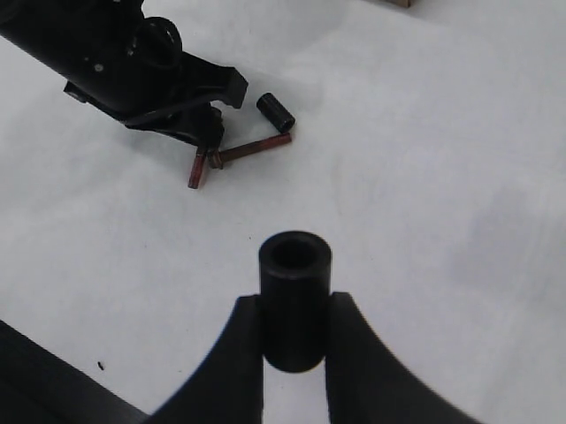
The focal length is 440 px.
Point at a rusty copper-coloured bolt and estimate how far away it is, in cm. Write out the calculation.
Location: (217, 158)
Opposite edges: (209, 162), (291, 141)
Size in pixels = sqrt((291 - 209)^2 + (162 - 141)^2) = 85 px
Real size ≈ 7.4 cm
Distance from the camera = focal length * real size / size in pixels = 440 * 7.4 / 85 = 38.3 cm
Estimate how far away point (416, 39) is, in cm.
38.1
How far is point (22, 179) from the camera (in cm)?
42.8
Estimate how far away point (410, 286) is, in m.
0.337
